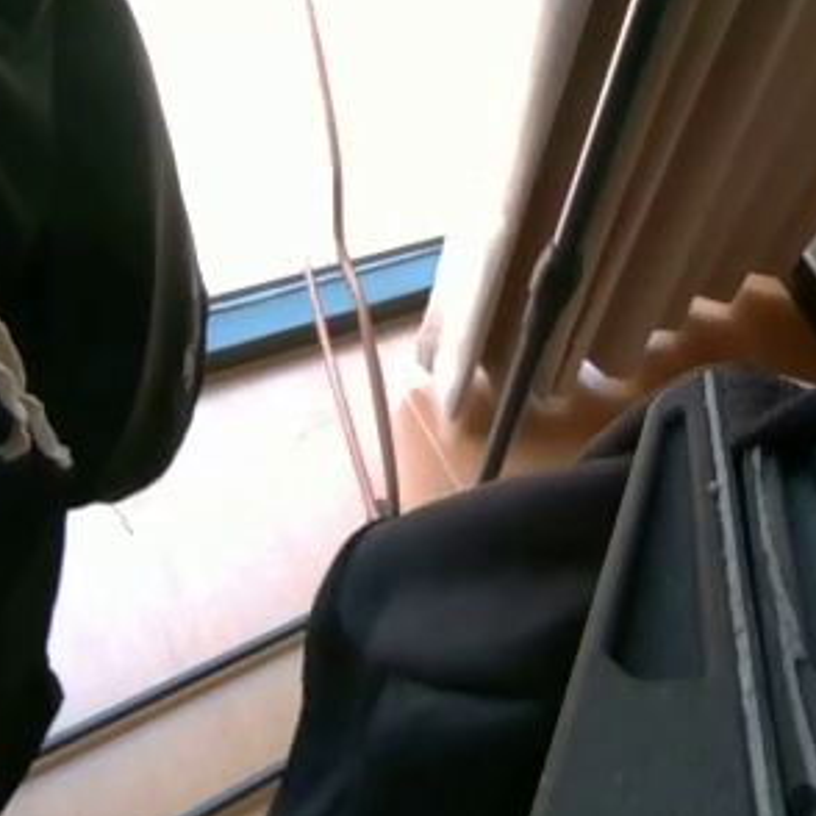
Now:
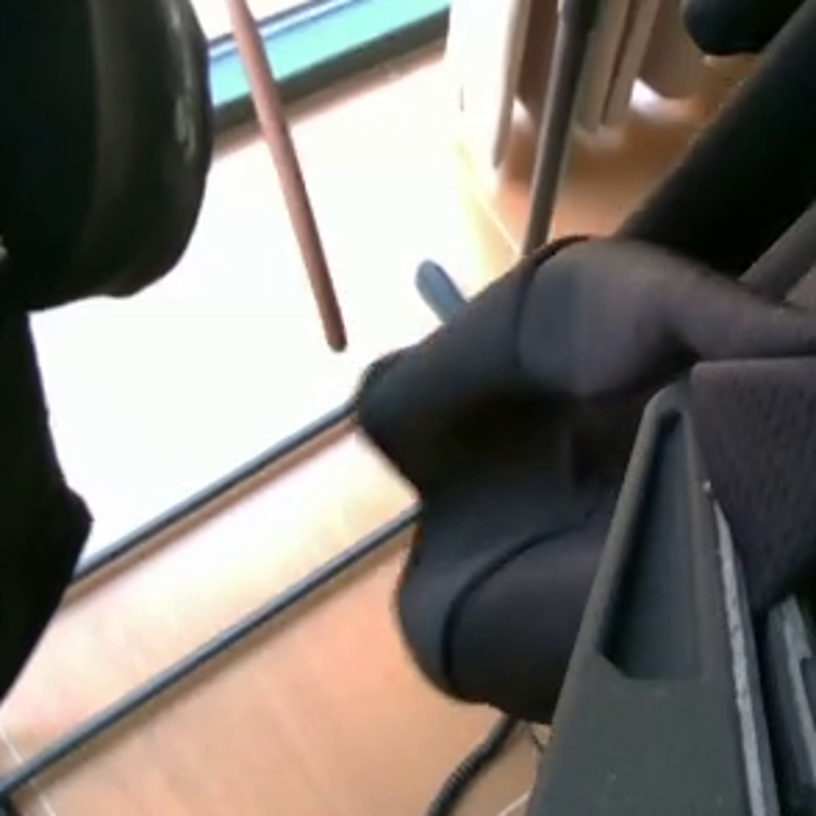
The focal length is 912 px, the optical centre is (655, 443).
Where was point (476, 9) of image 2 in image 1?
[453, 295]
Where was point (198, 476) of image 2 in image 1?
[127, 685]
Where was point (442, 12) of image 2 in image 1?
[423, 291]
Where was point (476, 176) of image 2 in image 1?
[434, 427]
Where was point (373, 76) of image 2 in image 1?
[354, 336]
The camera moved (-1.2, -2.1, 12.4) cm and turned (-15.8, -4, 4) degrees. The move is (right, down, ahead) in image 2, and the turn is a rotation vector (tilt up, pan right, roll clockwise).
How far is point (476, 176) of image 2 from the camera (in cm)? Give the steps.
Same point in image 1: (434, 427)
Lens distortion: small
Corrected for the turn = (434, 427) rotated by (15.8, 4, -4) degrees = (483, 184)
Parallax in y = 184 - 176 = 8 px, too small to triangulate
Depth ~ 137.6 cm
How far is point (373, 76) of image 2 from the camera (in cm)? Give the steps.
Same point in image 1: (354, 336)
Lens distortion: small
Corrected for the turn = (354, 336) rotated by (15.8, 4, -4) degrees = (389, 92)
Parallax in x = 389 - 373 = 16 px
Pixels from centre = 389 - 655 = -266 px
Depth = (focal length * move right - pixels from centre * move ahead) / parallax = (912 * (-1.2) - (-266) * 12.4) / 16 = (-1094.4 - (-3298.4)) / 16 = 2204 / 16 = 137.8 cm
